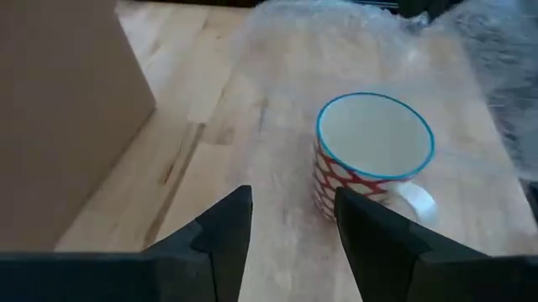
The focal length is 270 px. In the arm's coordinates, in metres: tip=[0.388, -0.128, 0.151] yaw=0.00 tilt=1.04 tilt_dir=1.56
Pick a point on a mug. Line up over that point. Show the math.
Mug: pixel (374, 146)
Spot straight below the gripper: (282, 291)
Offset right in the picture ≈ 0.068 m
Offset up in the picture ≈ 0.080 m
Picture right, in the arm's axes = (cos(yaw), sin(yaw)) = (cos(0.00), sin(0.00)) = (1.000, 0.000)
Picture up, in the arm's axes = (-sin(yaw), cos(yaw)) = (0.000, 1.000)
Move = offset right × picture right + offset up × picture up = 0.068 × (1.000, 0.000) + 0.080 × (0.000, 1.000) = (0.068, 0.080) m
Goal = tip + move = (0.388, -0.128) + (0.068, 0.080) = (0.456, -0.048) m
Distance to move = √(0.068² + 0.080²) = 0.105 m
Lined up before the move (within 0.02 m)? 0.105 ≥ 0.02, so no
